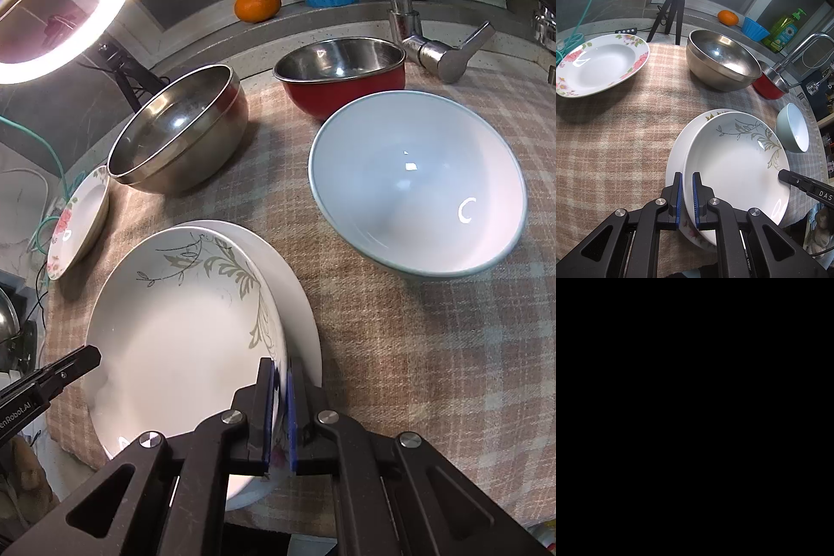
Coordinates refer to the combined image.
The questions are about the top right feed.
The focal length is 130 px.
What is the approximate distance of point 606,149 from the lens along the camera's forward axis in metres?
0.136

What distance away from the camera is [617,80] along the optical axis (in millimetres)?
141

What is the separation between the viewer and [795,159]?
0.268m

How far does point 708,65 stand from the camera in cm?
16.2

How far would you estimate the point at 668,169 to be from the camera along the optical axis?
0.421ft

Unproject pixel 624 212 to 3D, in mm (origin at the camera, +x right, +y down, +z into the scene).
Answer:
(-42, 45, 62)

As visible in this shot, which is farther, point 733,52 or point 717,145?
point 733,52

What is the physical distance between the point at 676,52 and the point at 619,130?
21.3 centimetres

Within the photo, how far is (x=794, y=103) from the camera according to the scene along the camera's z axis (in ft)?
1.286

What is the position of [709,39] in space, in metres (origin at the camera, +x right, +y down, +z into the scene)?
(0.032, -0.203, 0.210)

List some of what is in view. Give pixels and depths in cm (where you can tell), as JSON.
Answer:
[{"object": "floral plate", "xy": [601, 65], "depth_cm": 16.8}, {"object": "steel bowl", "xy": [722, 62]}, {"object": "leaf-pattern plate", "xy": [735, 169], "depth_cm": 17.3}, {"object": "faucet", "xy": [797, 52]}]

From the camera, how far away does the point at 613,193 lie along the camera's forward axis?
0.122 m

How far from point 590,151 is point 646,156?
0.078m

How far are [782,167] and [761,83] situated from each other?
0.189m

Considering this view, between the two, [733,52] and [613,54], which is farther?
[733,52]

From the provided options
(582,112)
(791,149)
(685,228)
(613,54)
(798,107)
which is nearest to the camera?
(685,228)

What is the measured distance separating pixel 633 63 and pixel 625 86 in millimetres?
40

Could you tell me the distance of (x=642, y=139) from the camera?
6.17 inches
